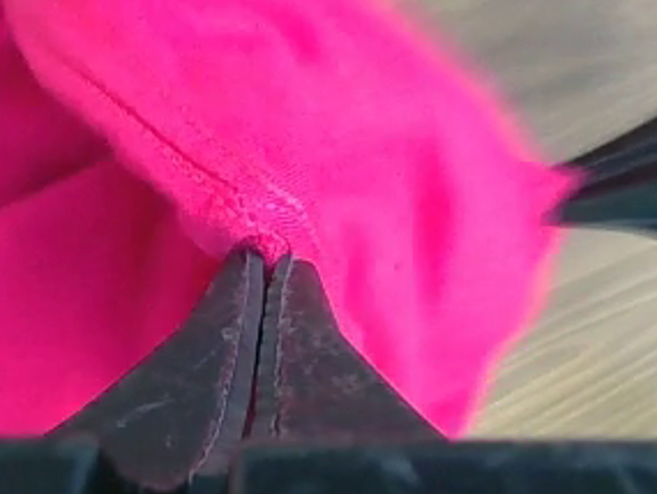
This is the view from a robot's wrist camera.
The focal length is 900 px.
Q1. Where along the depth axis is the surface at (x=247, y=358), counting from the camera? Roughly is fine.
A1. Looks like 10 cm.

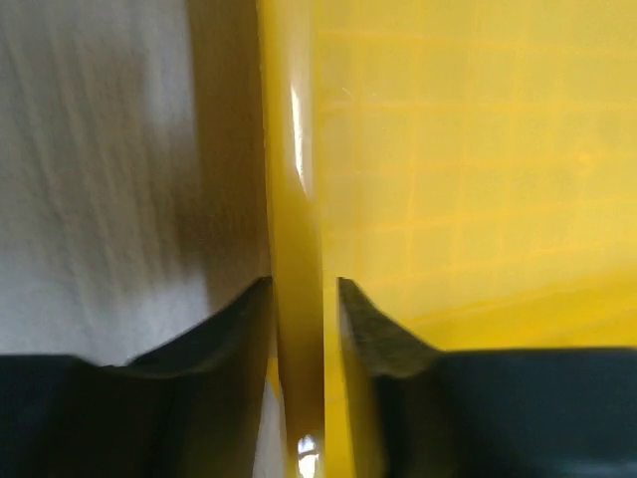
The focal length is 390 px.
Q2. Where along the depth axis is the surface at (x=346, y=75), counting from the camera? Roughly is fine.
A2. Looks like 16 cm.

